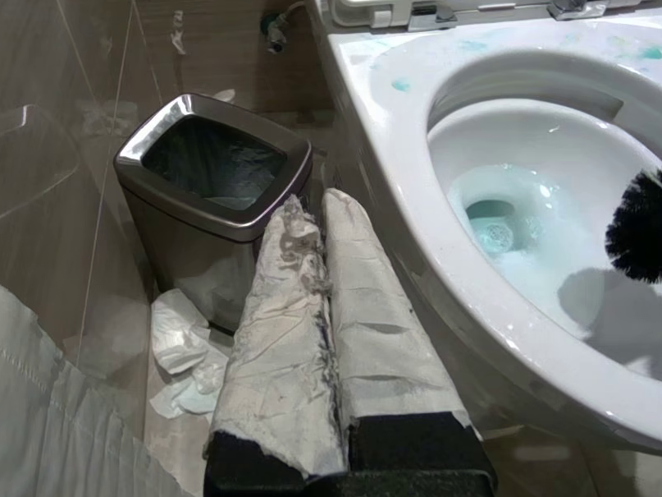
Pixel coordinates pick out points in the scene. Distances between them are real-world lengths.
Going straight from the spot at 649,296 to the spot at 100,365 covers 61.2 cm.
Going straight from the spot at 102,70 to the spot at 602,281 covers 68.6 cm.
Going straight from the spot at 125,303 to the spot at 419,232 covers 46.5 cm.
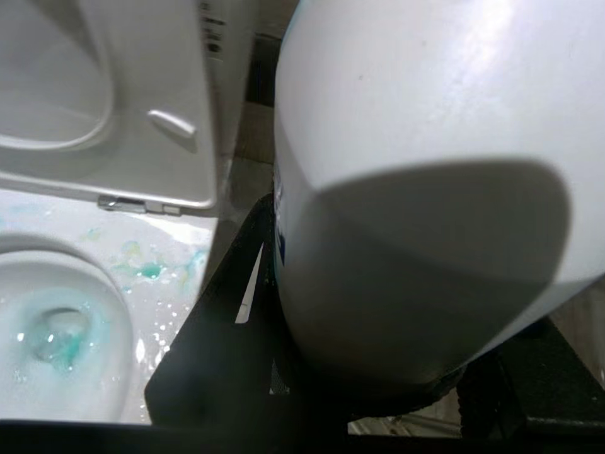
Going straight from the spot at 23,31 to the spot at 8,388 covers 50.0 cm.
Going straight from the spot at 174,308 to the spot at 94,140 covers 21.6 cm.
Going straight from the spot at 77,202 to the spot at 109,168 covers 11.3 cm.
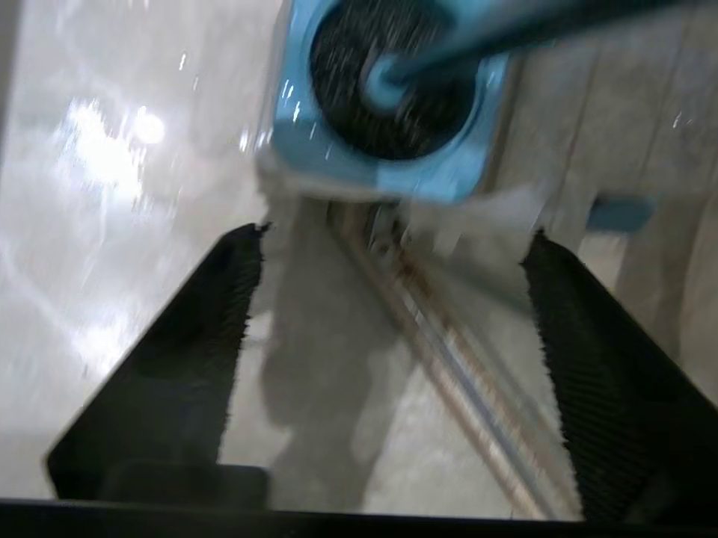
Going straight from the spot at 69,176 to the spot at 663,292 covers 52.2 cm.
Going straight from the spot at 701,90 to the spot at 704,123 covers 2.9 cm.
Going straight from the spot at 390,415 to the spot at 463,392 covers 7.4 cm.
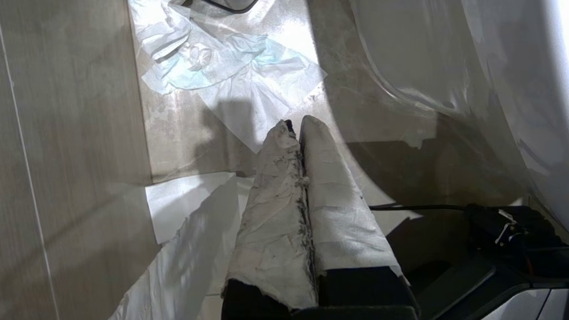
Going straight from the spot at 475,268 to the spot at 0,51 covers 51.9 cm.
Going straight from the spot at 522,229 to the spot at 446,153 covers 19.3 cm.
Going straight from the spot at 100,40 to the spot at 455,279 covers 52.7 cm.
